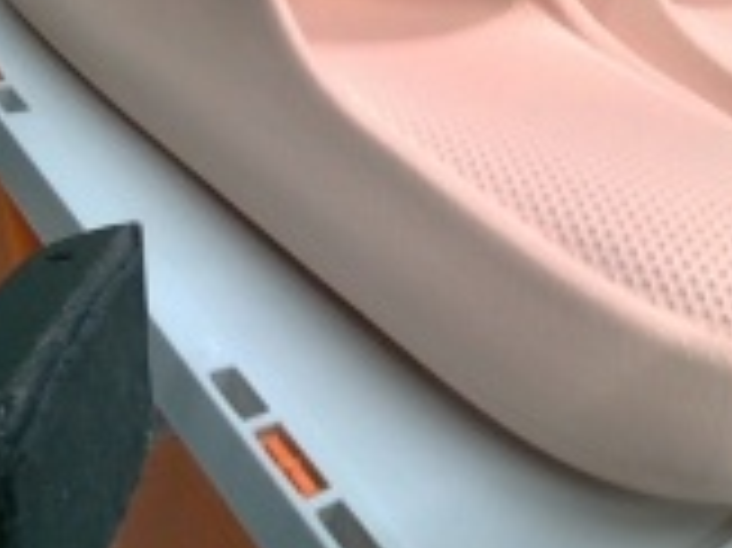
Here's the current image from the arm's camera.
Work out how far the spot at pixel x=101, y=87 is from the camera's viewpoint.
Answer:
Somewhere near 18.7 cm.
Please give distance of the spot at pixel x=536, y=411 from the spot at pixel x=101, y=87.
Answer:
Close to 10.7 cm.
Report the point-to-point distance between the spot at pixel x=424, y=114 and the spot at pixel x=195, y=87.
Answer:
I get 4.1 cm.
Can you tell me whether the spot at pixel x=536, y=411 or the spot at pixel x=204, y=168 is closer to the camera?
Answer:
It looks like the spot at pixel x=536, y=411 is nearer.
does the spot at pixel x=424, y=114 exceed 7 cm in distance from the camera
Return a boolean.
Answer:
true
